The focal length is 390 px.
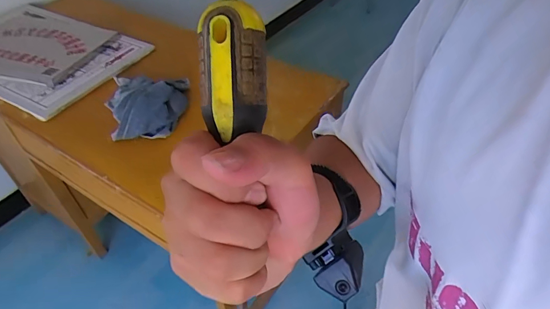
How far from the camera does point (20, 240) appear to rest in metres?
1.650

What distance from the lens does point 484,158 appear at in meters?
0.231

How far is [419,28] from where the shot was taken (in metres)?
0.292

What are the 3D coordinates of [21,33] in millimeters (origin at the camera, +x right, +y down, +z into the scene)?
(-758, -361, 1170)

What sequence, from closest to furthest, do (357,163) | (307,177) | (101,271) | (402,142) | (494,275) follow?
1. (307,177)
2. (494,275)
3. (402,142)
4. (357,163)
5. (101,271)

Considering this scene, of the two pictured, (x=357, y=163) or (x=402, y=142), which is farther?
(x=357, y=163)

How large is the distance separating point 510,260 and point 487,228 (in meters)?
0.020

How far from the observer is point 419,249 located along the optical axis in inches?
11.65

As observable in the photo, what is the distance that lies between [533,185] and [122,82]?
0.983m

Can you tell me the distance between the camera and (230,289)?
0.590 ft

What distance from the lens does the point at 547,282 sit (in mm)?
206

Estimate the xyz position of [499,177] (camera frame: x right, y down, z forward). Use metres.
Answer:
(0.128, 0.013, 0.223)

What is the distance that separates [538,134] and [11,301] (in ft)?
6.194

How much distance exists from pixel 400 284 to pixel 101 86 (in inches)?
36.27

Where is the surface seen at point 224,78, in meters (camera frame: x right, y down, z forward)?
(-0.023, -0.035, 0.179)

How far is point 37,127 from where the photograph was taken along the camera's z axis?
95.5 centimetres

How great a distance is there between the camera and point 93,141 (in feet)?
2.949

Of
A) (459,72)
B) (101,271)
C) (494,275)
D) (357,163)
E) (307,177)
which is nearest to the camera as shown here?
(307,177)

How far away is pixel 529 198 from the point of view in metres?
0.209

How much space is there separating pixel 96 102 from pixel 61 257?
0.926 metres

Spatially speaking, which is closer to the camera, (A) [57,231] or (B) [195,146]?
(B) [195,146]

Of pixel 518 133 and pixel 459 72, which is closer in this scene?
pixel 518 133

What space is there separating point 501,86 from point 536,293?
0.118 metres
